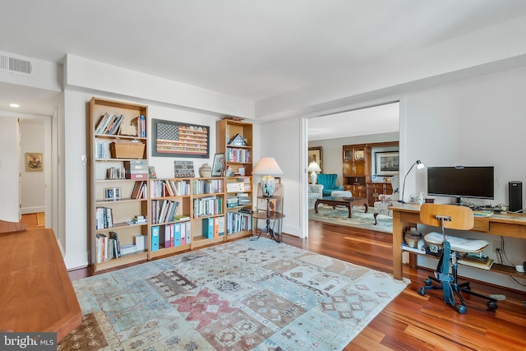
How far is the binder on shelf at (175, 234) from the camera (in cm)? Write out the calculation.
Endpoints: (175, 223), (175, 246)
Real span ≈ 33.4 cm
Span in pixels = 246 − 223 = 23 px
Focal length ≈ 250 px
Depth = focal length × real span ÷ span in pixels = 250 × 33.4 ÷ 23 = 363.0 cm
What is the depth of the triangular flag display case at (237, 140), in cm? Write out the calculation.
Endpoints: (227, 143), (247, 143)
Real span ≈ 35.0 cm
Span in pixels = 247 − 227 = 20 px
Depth = focal length × real span ÷ span in pixels = 250 × 35.0 ÷ 20 = 437.5 cm
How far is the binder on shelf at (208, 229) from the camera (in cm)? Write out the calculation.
Endpoints: (208, 217), (207, 239)
Real span ≈ 33.6 cm
Span in pixels = √((208 − 207)² + (239 − 217)²) = 22 px
Depth = focal length × real span ÷ span in pixels = 250 × 33.6 ÷ 22 = 381.8 cm
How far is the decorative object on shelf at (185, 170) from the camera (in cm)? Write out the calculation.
Endpoints: (174, 169), (194, 169)
Real span ≈ 32.3 cm
Span in pixels = 194 − 174 = 20 px
Depth = focal length × real span ÷ span in pixels = 250 × 32.3 ÷ 20 = 403.7 cm
